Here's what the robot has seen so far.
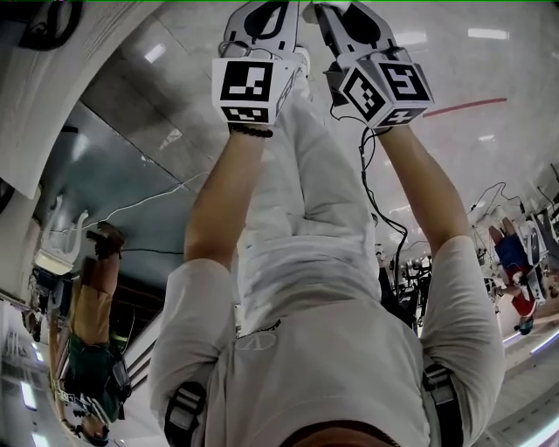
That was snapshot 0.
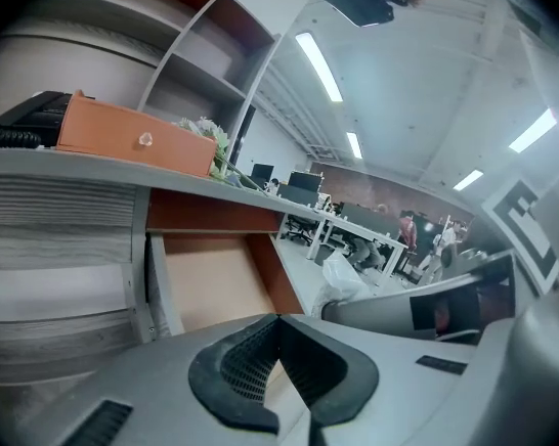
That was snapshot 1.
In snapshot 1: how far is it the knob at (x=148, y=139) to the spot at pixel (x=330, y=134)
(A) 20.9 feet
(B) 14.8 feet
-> (B) 14.8 feet
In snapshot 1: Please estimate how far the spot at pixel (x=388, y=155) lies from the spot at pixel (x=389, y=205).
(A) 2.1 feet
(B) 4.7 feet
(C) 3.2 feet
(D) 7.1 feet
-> (B) 4.7 feet
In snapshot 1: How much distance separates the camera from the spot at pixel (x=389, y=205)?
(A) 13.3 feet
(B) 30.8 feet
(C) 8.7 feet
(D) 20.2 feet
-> (A) 13.3 feet
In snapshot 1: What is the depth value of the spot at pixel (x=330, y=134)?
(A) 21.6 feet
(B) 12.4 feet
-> (B) 12.4 feet
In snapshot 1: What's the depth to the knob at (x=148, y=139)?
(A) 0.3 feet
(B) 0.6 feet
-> (B) 0.6 feet
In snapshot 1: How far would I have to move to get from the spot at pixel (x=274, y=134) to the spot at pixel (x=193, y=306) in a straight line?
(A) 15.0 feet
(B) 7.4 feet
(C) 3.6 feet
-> (A) 15.0 feet
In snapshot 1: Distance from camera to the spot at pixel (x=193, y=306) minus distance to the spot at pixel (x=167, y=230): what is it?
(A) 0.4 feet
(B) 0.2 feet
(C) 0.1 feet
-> (C) 0.1 feet
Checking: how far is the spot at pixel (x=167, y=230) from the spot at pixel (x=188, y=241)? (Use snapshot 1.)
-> 0.3 feet
